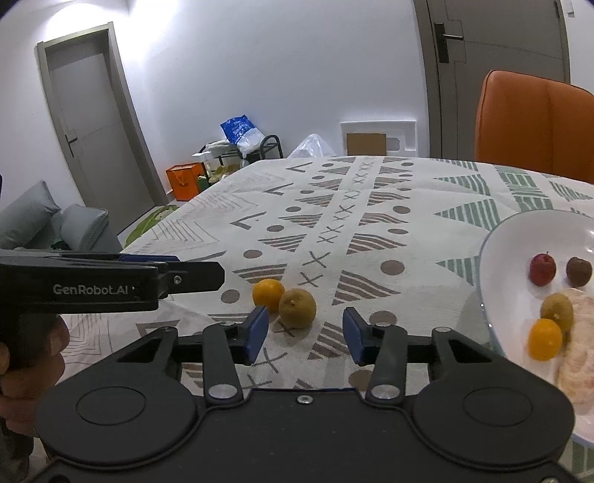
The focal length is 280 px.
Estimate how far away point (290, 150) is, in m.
1.817
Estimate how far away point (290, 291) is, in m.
0.185
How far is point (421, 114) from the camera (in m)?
1.317
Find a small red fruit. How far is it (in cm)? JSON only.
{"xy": [541, 270], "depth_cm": 14.8}
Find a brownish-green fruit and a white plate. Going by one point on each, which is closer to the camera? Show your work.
Brownish-green fruit: pixel (297, 307), depth: about 17.7 cm
White plate: pixel (512, 301), depth: about 14.5 cm
Depths: 14.5 < 17.7
Closer to the camera: white plate
